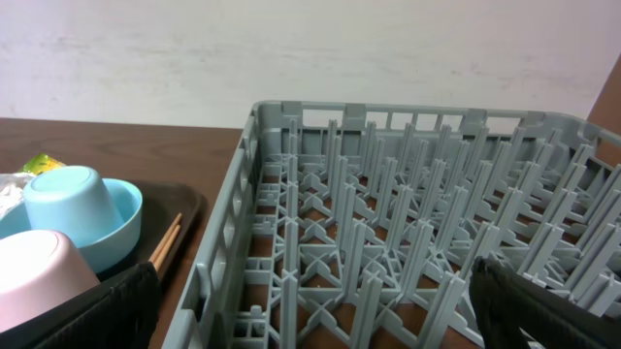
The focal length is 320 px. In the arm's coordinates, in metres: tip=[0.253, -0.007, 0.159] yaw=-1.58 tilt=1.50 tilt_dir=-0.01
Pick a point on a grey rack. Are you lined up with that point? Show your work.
Grey rack: pixel (388, 242)
Where the gripper would land if it went straight down: below the picture
Offset right in the picture ≈ 0.085 m
Offset up in the picture ≈ 0.187 m
Picture right, in the arm's axes = (cos(yaw), sin(yaw)) = (cos(-1.58), sin(-1.58)) = (-0.009, -1.000)
Picture up, in the arm's axes = (-sin(yaw), cos(yaw)) = (1.000, -0.009)
Move = offset right · picture right + offset up · picture up = 0.085 · (-0.009, -1.000) + 0.187 · (1.000, -0.009) = (0.186, -0.087) m
New position = tip + move = (0.253, -0.007) + (0.186, -0.087) = (0.439, -0.094) m
Distance to move = √(0.186² + (-0.087)²) = 0.205 m
Lined up (within 0.02 m)? 0.205 ≥ 0.02, so no
